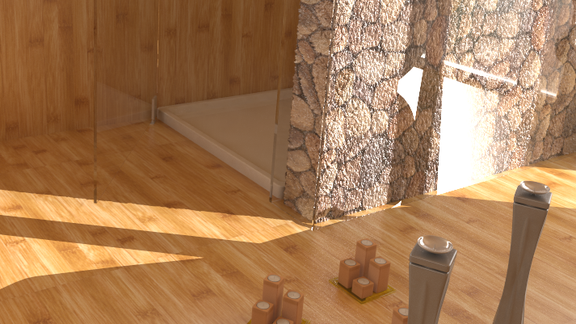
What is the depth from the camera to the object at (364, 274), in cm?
211.2
